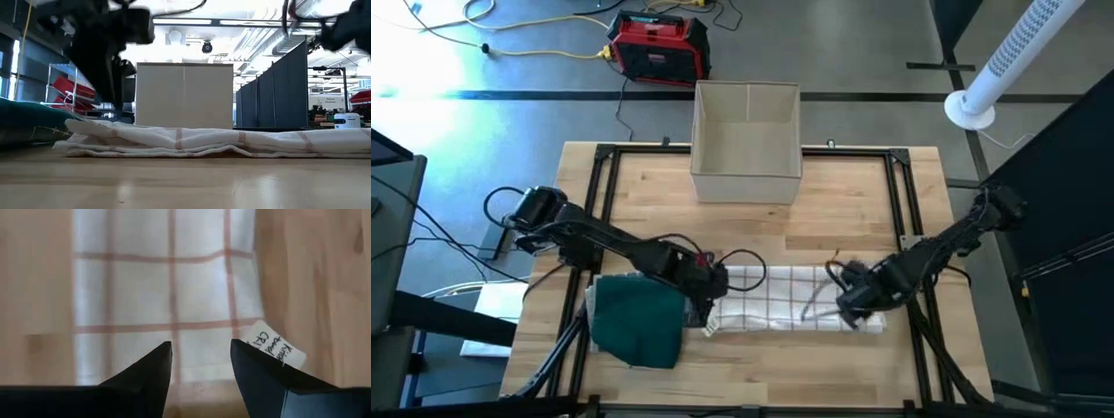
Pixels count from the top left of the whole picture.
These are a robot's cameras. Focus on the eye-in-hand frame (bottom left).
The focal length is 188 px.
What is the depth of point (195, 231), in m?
0.179
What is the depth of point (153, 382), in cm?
6.4
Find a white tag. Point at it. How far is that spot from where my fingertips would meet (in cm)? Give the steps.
Where the fingertips would meet: pixel (204, 348), depth: about 11.0 cm
White tag: pixel (272, 347), depth: about 18.4 cm
Forward = object depth - fingertip depth = 18.4 - 11.0 = 7.4 cm
Right of the fingertips: about 7.4 cm
Down from the fingertips: about 1.2 cm
Distance = sqrt(forward^2 + right^2 + down^2) = sqrt(7.4^2 + 7.4^2 + 1.2^2) = 10.5 cm
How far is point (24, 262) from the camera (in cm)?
16.4
